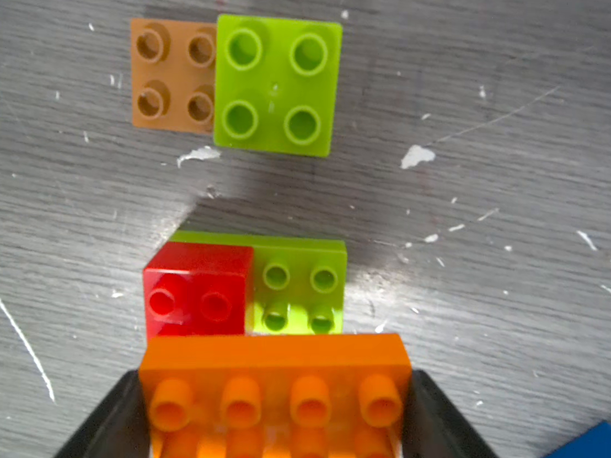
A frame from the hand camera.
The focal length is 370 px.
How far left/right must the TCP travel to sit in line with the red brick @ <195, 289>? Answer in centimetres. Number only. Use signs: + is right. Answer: -2.8
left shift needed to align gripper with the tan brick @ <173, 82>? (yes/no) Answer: Yes
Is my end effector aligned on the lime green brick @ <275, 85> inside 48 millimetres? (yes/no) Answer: No
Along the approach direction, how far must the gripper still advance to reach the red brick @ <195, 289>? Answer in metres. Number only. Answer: 0.021
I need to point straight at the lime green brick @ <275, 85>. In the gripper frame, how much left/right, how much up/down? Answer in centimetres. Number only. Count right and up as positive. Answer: [-0.4, 6.5]
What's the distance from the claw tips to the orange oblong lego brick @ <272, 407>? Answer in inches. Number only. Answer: 0.4
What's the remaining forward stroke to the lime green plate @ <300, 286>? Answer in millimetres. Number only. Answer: 33
